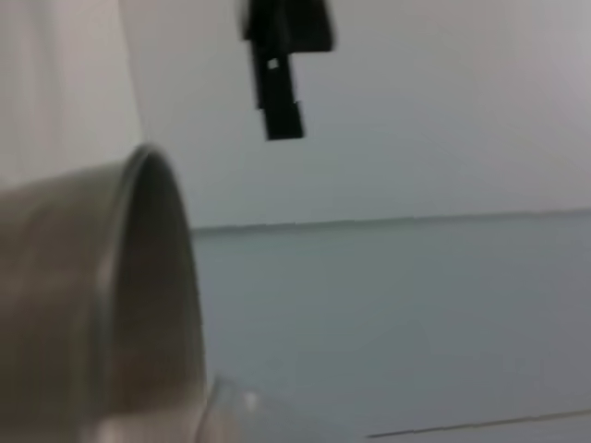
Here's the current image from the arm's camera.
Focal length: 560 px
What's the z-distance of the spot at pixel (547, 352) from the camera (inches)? 25.9 in
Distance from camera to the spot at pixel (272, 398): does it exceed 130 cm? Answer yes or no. No
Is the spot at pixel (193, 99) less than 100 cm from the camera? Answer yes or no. Yes
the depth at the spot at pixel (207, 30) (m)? 0.697 m
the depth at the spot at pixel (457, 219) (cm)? 87.7 cm
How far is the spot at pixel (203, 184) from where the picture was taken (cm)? 81.6 cm
